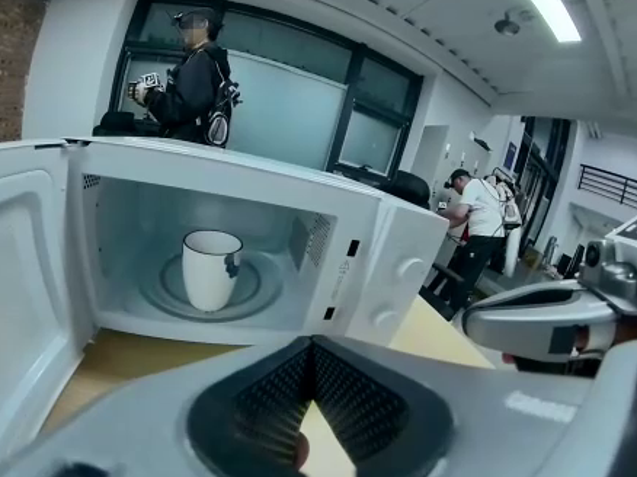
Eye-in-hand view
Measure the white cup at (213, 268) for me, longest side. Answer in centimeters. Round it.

It's about 11 centimeters long.

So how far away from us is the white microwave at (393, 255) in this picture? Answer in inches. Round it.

Roughly 9 inches.

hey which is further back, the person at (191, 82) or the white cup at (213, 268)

The person is farther.

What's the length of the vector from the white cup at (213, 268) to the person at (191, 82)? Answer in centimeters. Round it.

roughly 102 centimeters

